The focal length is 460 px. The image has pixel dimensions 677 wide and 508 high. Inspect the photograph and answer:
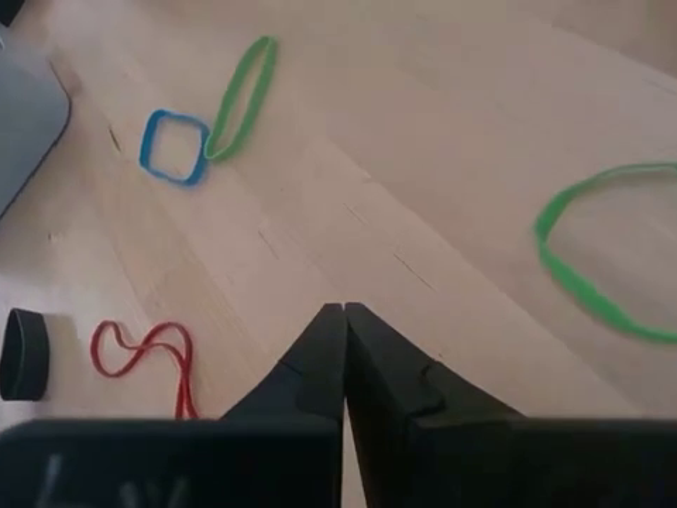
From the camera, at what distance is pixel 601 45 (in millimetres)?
182

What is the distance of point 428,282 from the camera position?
188 millimetres

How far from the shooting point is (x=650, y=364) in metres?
0.150

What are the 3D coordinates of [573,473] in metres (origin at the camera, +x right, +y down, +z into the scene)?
(0.018, 0.017, 0.038)

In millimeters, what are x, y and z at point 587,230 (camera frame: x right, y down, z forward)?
(86, -8, 167)

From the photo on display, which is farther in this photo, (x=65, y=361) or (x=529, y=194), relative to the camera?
(x=65, y=361)

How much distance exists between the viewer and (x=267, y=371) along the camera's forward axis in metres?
0.211

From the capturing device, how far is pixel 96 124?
33.2 centimetres

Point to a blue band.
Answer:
(175, 146)

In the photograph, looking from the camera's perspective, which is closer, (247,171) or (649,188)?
(649,188)

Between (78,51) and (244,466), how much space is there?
44.6 centimetres

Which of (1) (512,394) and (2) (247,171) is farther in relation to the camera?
(2) (247,171)

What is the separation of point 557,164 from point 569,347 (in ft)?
0.220

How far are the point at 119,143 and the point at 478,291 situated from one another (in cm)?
26.3

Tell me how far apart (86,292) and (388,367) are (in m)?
0.273

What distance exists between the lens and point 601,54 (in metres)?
0.181

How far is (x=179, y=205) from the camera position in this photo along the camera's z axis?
26.7cm

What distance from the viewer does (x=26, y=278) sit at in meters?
0.325
